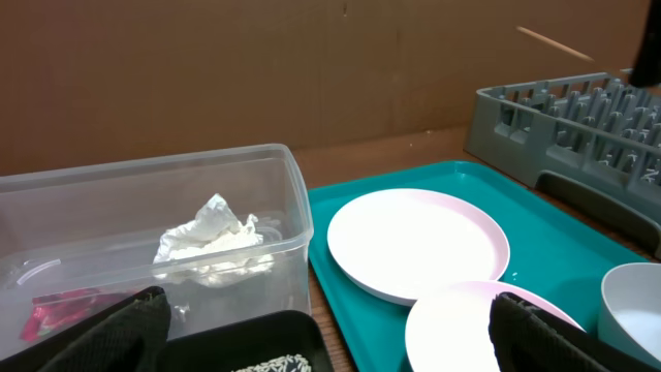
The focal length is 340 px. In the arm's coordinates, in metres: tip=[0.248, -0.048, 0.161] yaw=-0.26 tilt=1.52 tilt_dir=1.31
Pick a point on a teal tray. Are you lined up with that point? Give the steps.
Teal tray: at (563, 254)
Where the gripper would land, going straight down: below the picture
Gap right in the picture ≈ 0.239 m
Gap up in the picture ≈ 0.205 m
Picture right, in the arm's axes = (cos(yaw), sin(yaw)) = (cos(-0.26), sin(-0.26)) = (0.966, -0.257)
Picture up, in the arm's axes = (-sin(yaw), cos(yaw)) = (0.257, 0.966)
Move = gap right × picture right + gap up × picture up = 0.239 × (0.966, -0.257) + 0.205 × (0.257, 0.966) = (0.284, 0.137) m
Target = tip + move = (0.248, -0.048) + (0.284, 0.137) = (0.532, 0.089) m
Length of the move = √(0.284² + 0.137²) = 0.315 m
Lined up (within 0.02 m)? 0.315 ≥ 0.02, so no
